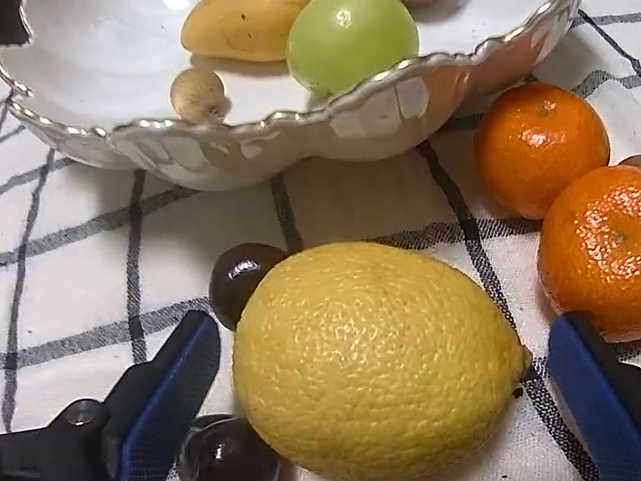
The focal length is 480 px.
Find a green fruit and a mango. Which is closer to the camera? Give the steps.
Green fruit: pixel (351, 42), depth ≈ 15.2 cm
Mango: pixel (246, 18), depth ≈ 19.0 cm
Compare the depths: 15.2 < 19.0
Closer: green fruit
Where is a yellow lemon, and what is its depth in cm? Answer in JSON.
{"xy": [378, 359], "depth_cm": 8.0}
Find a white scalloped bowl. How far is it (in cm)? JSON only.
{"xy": [110, 25], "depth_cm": 22.8}
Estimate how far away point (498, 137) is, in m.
0.142
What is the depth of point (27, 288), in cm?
15.2
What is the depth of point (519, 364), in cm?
9.4
